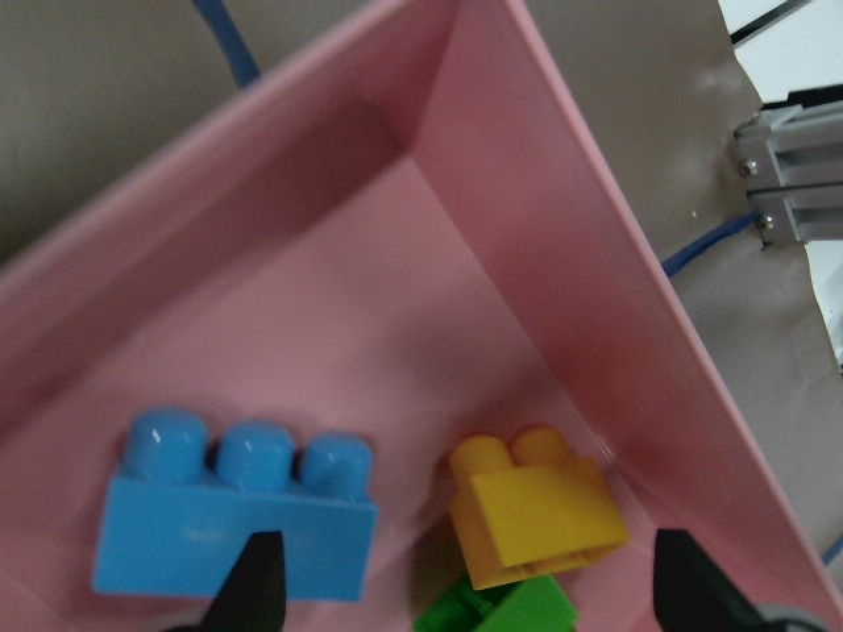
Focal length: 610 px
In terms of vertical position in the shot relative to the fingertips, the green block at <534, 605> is further down.
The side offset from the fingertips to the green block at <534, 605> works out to 1.4 in right.
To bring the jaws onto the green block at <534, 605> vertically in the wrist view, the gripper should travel 3.3 in down.
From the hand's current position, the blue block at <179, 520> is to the left.
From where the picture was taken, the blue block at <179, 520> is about 8.4 in away.
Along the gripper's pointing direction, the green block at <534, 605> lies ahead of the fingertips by 4.2 in.
